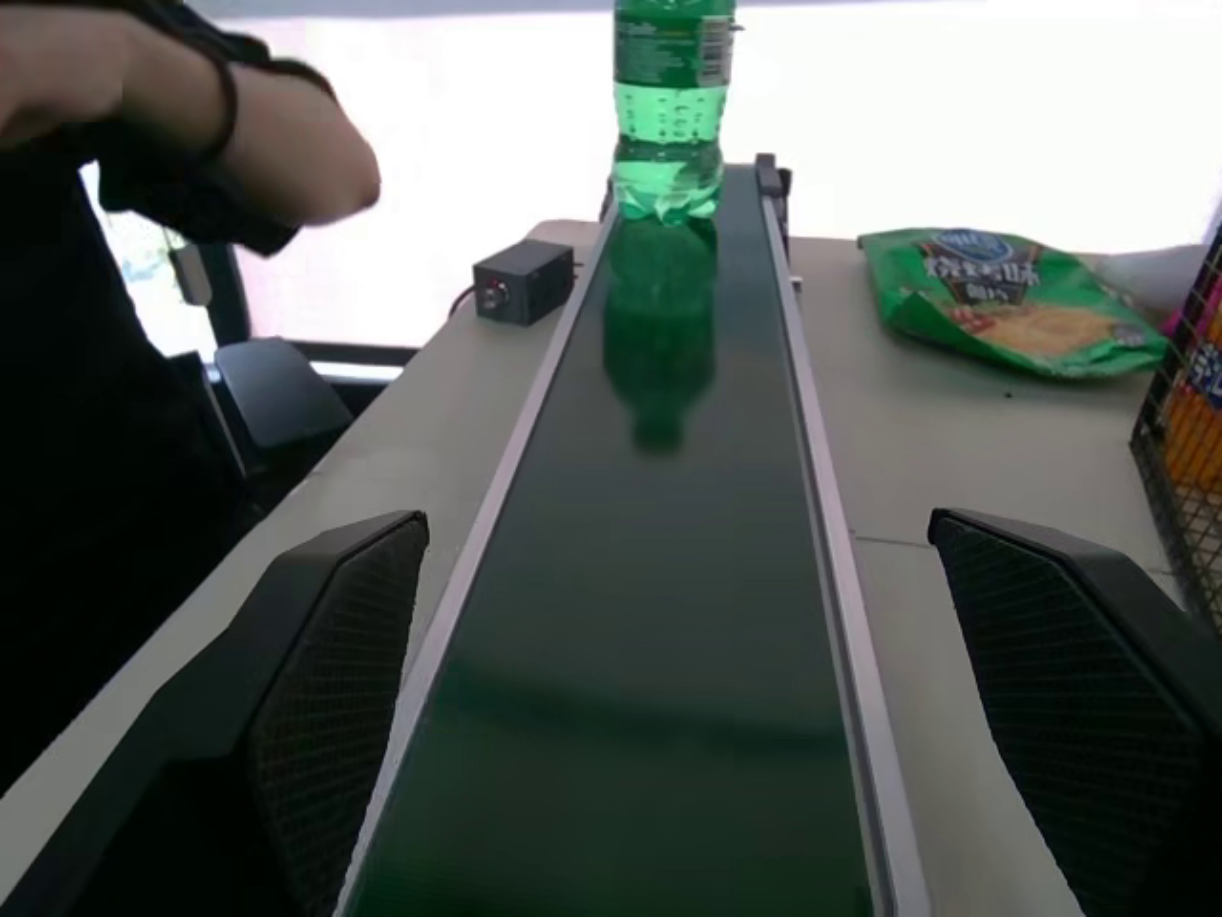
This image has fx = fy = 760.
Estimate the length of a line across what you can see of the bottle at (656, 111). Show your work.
Actual size ≈ 5.4 cm
Edge pixels: (618, 111), (723, 112)
Size in the image = √((723 − 618)² + (112 − 111)²) = 105 px
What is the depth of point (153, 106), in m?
0.339
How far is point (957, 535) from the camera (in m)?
0.095
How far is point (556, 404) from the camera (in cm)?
24.0
